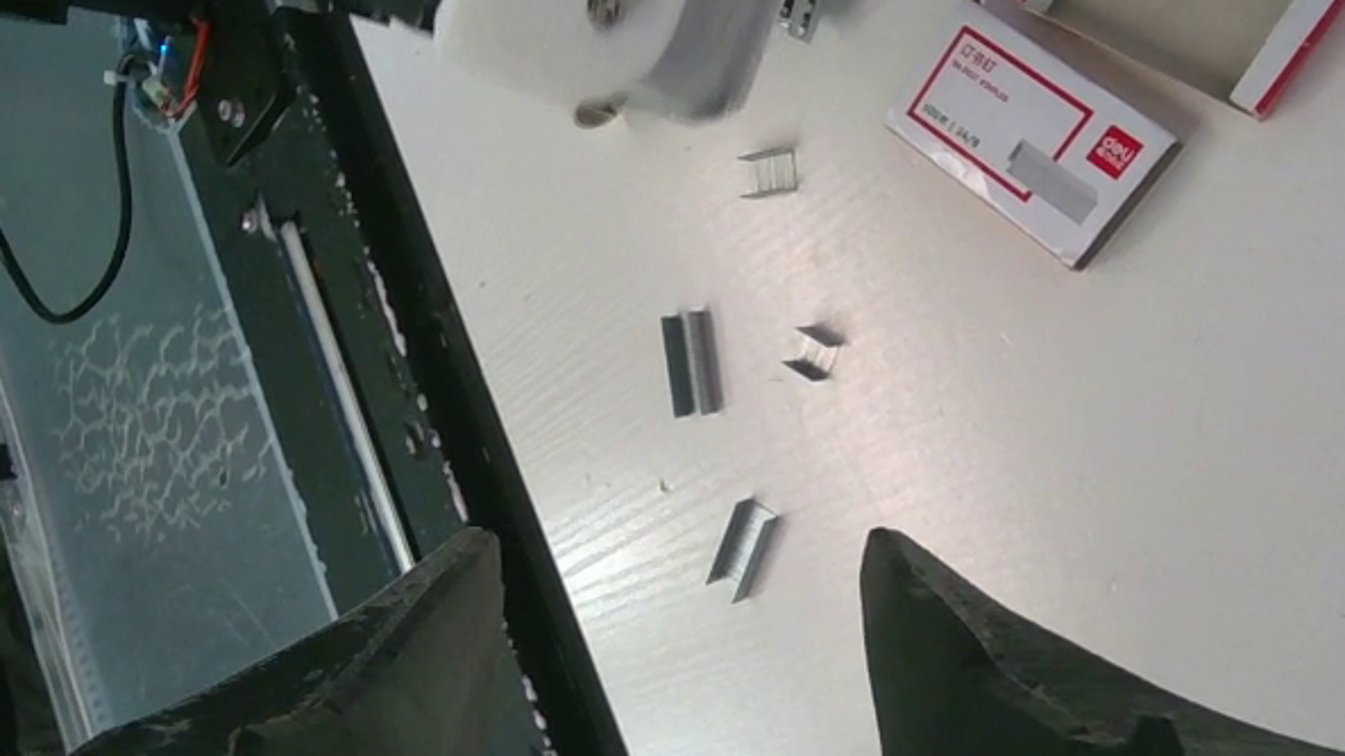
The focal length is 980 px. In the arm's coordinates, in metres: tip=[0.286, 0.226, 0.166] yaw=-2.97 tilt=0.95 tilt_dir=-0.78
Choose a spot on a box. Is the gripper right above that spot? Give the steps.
Box: at (1053, 150)
Where the gripper would land: (1037, 424)
Error right in the image ≈ 0.003 m
Error up in the image ≈ 0.071 m
Image right, in the arm's axes = (cos(yaw), sin(yaw)) = (cos(-2.97), sin(-2.97)) = (-0.985, -0.171)
Image up, in the arm's axes = (-sin(yaw), cos(yaw)) = (0.171, -0.985)
Move = error right × image right + error up × image up = 0.003 × (-0.985, -0.171) + 0.071 × (0.171, -0.985) = (0.009, -0.070) m
Goal = tip + move = (0.286, 0.226) + (0.009, -0.070) = (0.295, 0.156) m
Length of the move = √(0.009² + (-0.070)²) = 0.071 m
Lined up (within 0.02 m)? 0.071 ≥ 0.02, so no
